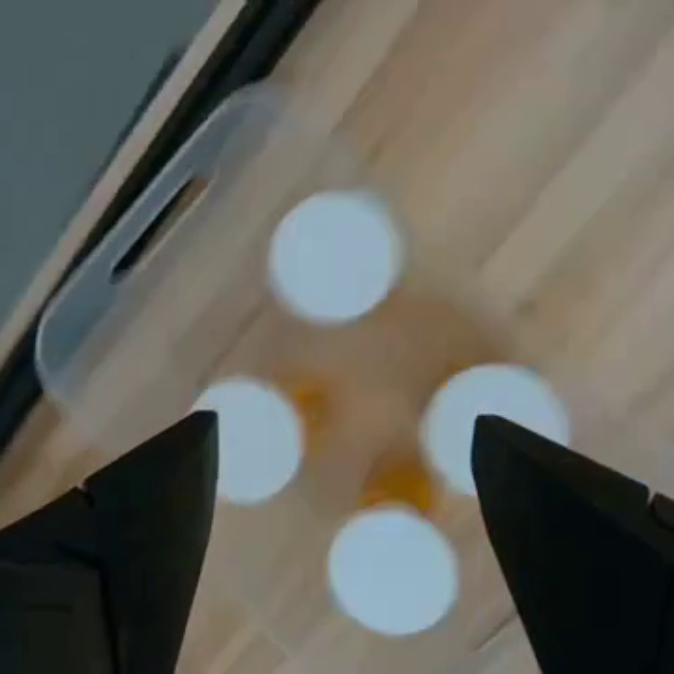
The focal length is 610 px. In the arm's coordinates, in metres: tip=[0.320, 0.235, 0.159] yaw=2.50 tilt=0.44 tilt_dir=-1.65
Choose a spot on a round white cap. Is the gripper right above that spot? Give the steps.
Round white cap: at (392, 558)
Where the gripper would land: (417, 394)
Error right in the image ≈ -0.004 m
Error up in the image ≈ -0.053 m
Image right, in the arm's axes = (cos(yaw), sin(yaw)) = (cos(2.50), sin(2.50)) = (-0.801, 0.598)
Image up, in the arm's axes = (-sin(yaw), cos(yaw)) = (-0.598, -0.801)
Move = error right · image right + error up · image up = -0.004 · (-0.801, 0.598) + (-0.053) · (-0.598, -0.801) = (0.035, 0.040) m
New position = tip + move = (0.320, 0.235) + (0.035, 0.040) = (0.355, 0.275) m
Length of the move = √(0.035² + 0.040²) = 0.053 m
Lined up (within 0.02 m)? 0.053 ≥ 0.02, so no
